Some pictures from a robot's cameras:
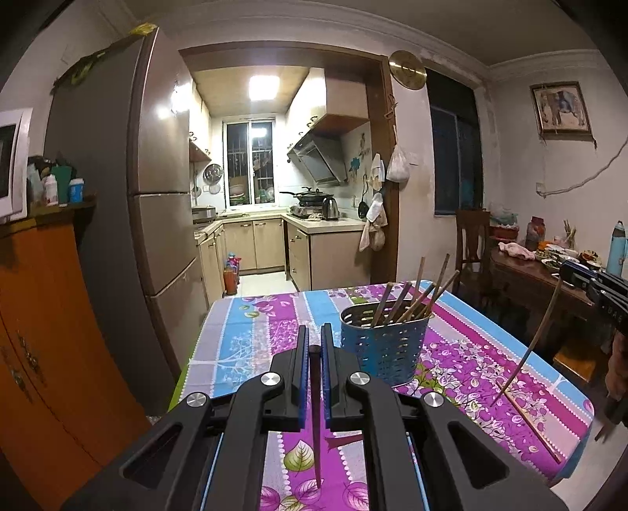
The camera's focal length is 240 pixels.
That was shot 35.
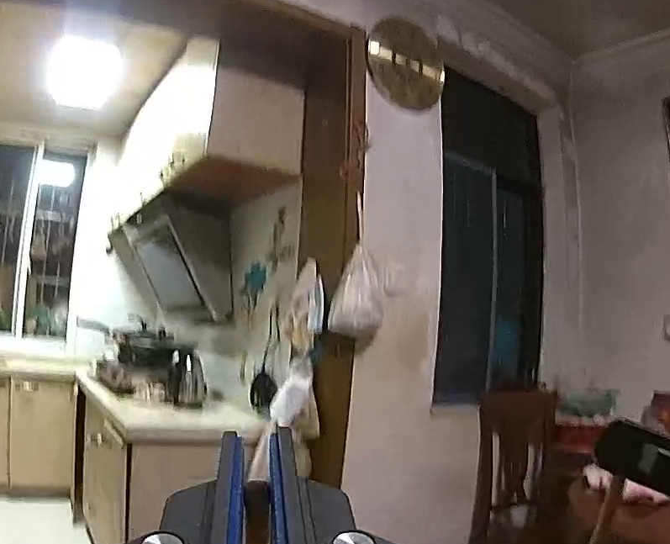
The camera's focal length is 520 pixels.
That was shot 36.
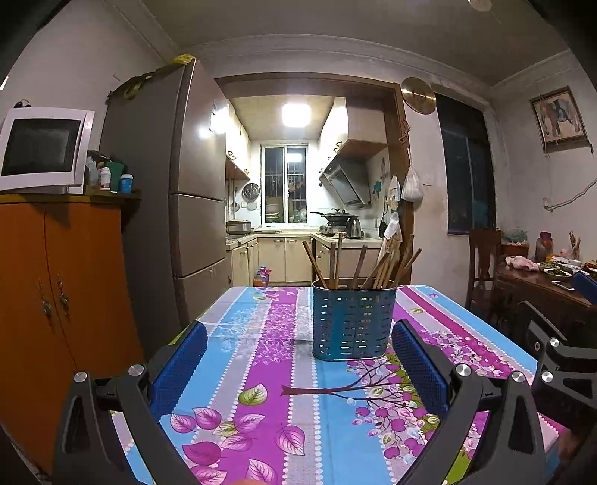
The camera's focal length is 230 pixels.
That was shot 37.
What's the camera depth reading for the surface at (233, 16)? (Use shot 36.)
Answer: about 148 cm
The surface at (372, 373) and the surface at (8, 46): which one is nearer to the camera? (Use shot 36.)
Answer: the surface at (372, 373)
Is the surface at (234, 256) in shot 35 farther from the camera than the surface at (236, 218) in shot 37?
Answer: no
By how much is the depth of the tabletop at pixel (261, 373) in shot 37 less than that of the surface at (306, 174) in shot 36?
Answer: 140 cm
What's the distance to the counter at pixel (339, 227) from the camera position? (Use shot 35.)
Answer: about 180 cm
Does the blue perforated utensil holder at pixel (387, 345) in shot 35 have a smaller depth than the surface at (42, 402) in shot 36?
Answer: yes
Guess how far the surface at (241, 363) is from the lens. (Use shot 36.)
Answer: about 210 cm
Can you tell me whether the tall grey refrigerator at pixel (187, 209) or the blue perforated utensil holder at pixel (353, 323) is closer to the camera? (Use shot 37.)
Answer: the blue perforated utensil holder
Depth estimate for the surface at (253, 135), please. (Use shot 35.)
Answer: about 316 cm
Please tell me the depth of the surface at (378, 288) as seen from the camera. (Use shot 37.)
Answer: about 41 cm
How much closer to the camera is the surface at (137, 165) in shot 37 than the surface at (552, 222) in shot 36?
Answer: 154 cm
